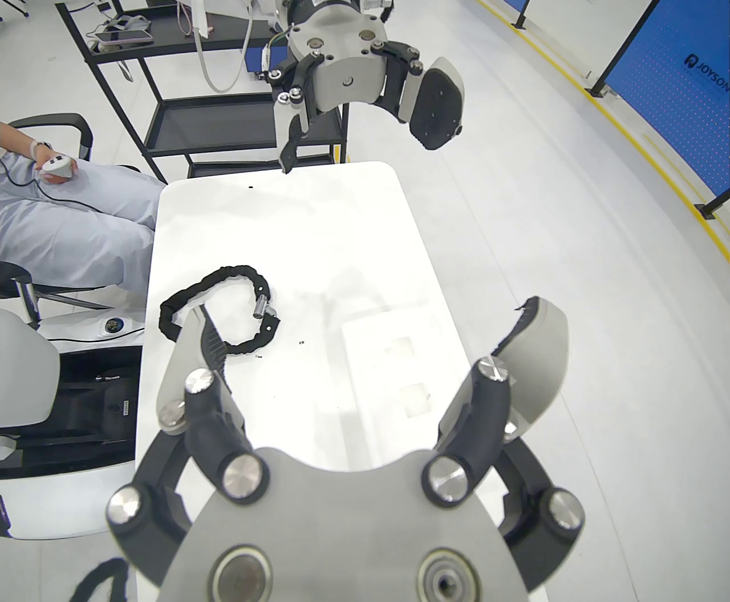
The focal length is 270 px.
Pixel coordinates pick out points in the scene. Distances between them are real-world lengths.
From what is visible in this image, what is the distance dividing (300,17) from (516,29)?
13.848ft

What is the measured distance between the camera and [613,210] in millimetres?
1631

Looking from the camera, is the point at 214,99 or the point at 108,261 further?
the point at 214,99

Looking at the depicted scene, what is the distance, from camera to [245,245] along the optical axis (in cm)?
59.9

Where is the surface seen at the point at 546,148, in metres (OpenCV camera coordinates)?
(1.364, -0.989, 1.855)

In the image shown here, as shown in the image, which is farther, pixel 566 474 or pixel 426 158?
pixel 426 158

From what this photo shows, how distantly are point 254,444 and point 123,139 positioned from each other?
213.9 centimetres

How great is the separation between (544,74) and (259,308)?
3.42 meters

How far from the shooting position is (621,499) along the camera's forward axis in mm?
923

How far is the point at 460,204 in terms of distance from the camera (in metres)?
1.53

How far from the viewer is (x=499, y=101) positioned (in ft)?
6.81

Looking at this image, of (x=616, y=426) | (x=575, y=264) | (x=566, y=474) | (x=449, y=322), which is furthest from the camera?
(x=575, y=264)

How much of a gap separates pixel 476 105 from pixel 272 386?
2448 mm

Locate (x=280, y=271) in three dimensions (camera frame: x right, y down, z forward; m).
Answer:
(-0.164, -0.032, 0.578)

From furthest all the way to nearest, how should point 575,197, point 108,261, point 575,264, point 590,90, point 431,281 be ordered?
point 590,90
point 575,197
point 575,264
point 108,261
point 431,281

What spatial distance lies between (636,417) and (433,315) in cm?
132.2

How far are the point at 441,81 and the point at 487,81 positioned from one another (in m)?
2.81

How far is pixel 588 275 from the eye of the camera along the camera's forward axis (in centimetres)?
138.5

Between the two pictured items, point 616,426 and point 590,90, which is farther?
point 590,90

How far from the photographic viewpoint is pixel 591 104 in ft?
7.38

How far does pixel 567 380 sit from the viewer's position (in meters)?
1.13

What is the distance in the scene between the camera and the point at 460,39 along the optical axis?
2.55 meters

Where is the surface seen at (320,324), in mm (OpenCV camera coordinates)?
(-72, 75, 535)
